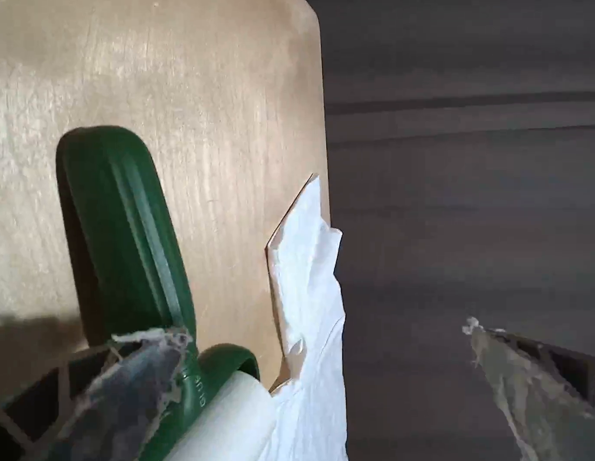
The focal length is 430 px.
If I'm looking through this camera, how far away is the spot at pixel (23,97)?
128 mm.

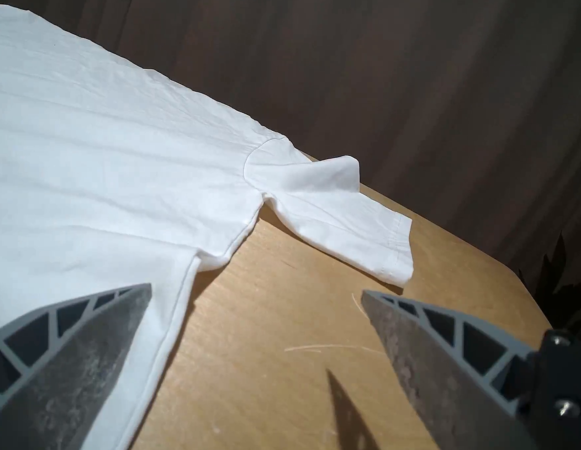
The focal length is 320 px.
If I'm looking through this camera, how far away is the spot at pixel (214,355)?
125 mm.

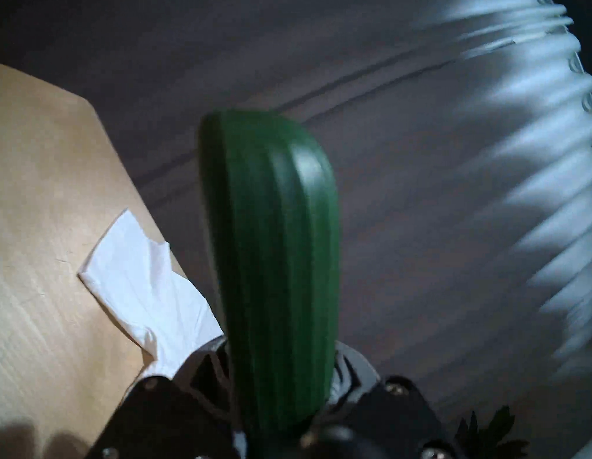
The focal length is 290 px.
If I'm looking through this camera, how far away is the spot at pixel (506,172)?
1164 mm.

